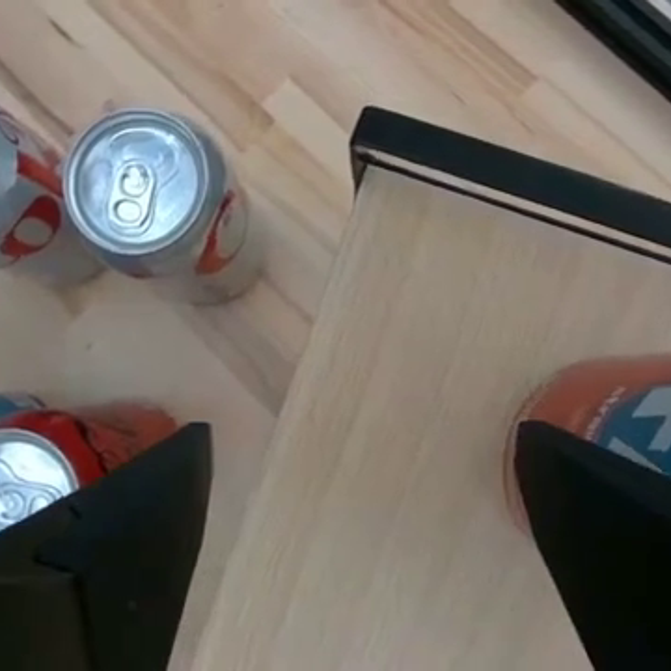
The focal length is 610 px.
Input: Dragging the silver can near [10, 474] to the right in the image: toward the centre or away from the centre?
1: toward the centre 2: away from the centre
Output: 1
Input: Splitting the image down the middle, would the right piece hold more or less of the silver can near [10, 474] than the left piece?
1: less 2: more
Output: 1
